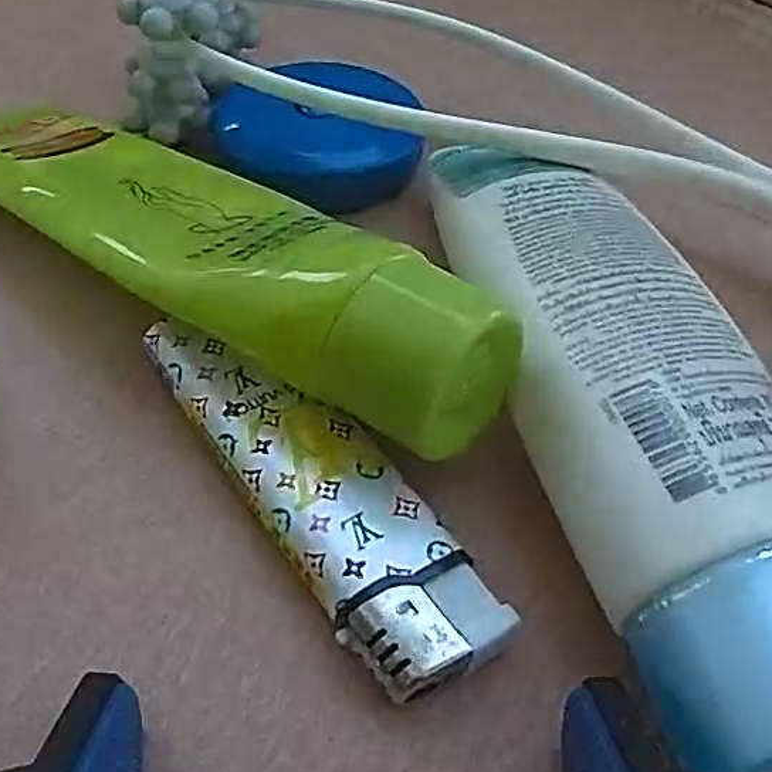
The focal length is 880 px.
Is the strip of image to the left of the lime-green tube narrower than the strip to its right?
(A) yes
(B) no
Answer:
(A)
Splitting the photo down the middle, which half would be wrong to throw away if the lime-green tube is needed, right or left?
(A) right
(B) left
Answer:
(B)
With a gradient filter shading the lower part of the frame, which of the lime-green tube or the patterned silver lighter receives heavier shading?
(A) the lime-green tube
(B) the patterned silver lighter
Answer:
(B)
